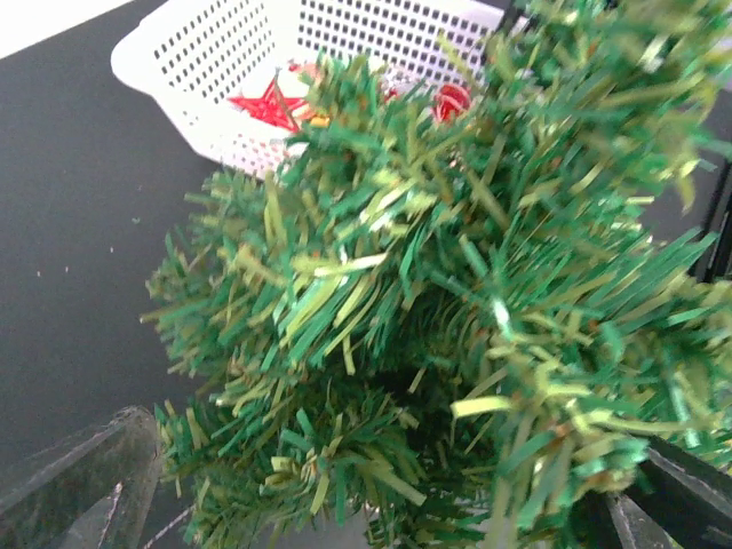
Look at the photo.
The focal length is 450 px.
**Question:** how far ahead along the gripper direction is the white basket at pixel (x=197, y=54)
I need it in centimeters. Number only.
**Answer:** 37.7

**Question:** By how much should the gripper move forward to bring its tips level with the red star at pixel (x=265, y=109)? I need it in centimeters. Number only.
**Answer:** 39.6

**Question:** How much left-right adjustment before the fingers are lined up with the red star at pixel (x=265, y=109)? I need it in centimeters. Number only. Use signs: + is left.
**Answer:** 10.7

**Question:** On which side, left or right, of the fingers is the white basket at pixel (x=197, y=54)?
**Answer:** left

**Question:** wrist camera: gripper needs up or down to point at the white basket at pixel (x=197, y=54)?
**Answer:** up

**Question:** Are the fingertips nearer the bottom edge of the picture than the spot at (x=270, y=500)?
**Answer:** no

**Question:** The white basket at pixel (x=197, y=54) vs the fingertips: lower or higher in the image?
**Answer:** higher

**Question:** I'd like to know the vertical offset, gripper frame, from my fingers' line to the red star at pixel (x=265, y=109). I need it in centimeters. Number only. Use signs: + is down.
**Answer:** -3.1

